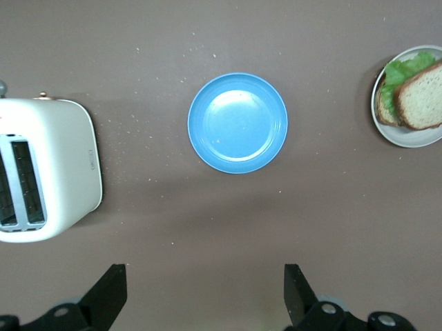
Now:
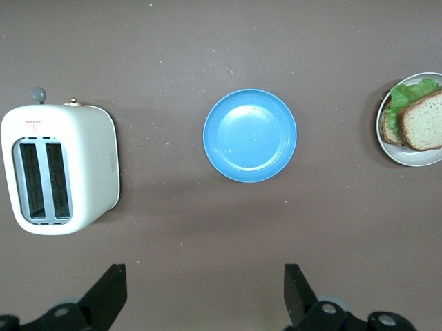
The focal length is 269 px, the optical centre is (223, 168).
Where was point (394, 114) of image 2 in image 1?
[389, 92]
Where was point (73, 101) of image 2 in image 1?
[43, 94]
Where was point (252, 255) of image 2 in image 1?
[247, 250]
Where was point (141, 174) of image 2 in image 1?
[124, 171]
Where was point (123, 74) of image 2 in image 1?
[97, 64]
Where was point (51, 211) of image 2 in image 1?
[23, 216]
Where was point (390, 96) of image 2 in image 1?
[384, 73]
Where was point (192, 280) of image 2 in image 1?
[186, 279]
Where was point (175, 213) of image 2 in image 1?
[164, 210]
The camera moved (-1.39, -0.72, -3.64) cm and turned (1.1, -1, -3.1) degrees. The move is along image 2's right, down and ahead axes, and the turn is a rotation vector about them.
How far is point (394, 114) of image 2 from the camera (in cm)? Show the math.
Same point in image 1: (389, 92)
Lens distortion: small
Corrected for the turn = (389, 92) rotated by (-1.1, 1, 3.1) degrees = (398, 106)
Parallax in y = 106 - 114 = -8 px, too small to triangulate
Depth by eye ≈ 55.9 cm
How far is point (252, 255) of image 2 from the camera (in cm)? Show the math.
Same point in image 1: (247, 250)
Lens distortion: small
Corrected for the turn = (247, 250) rotated by (-1.1, 1, 3.1) degrees = (247, 257)
Parallax in x = 247 - 252 = -5 px, too small to triangulate
Depth by eye ≈ 64.4 cm
